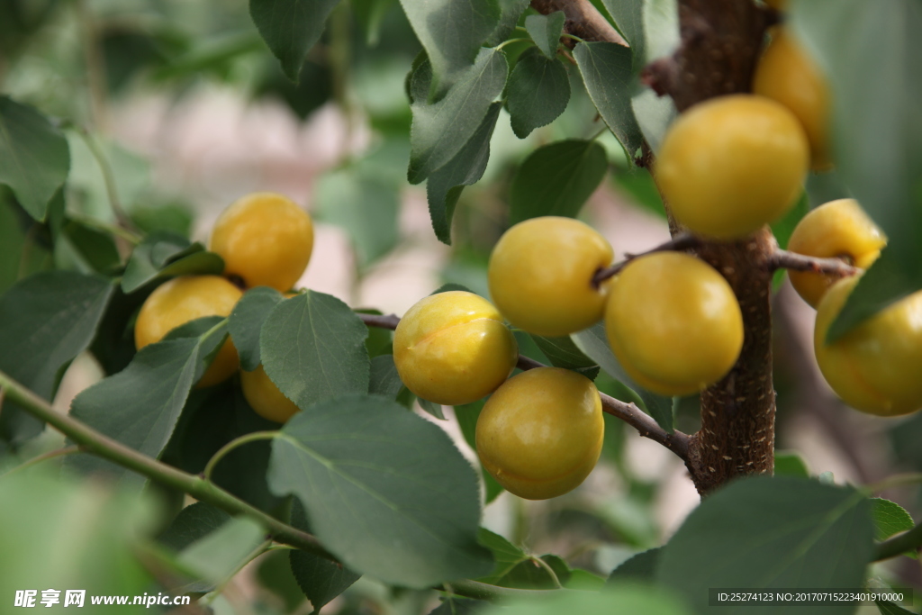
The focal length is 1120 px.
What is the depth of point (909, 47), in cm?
26.0
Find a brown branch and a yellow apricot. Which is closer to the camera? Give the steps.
Brown branch: at (607, 402), depth ≈ 37.1 cm
Yellow apricot: at (732, 164), depth ≈ 26.1 cm
Compare the depths: 26.1 < 37.1
Closer to the camera: yellow apricot
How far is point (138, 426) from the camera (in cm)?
37.8
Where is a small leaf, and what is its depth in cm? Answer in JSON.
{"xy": [383, 491], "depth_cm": 31.2}
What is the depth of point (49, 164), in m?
0.443
